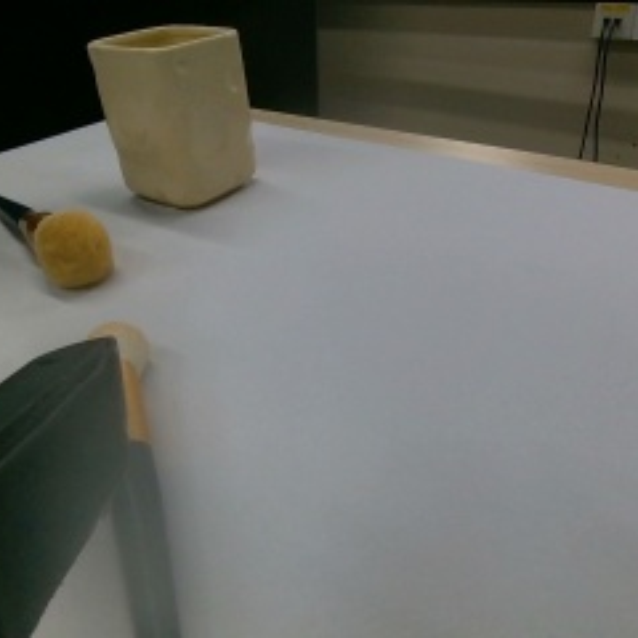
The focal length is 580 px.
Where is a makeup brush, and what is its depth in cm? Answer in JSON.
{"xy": [65, 237], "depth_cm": 31.4}
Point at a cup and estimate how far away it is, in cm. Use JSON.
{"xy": [171, 86], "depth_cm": 36.3}
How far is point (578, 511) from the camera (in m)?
0.19
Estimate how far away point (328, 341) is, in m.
0.28
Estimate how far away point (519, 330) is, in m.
0.27
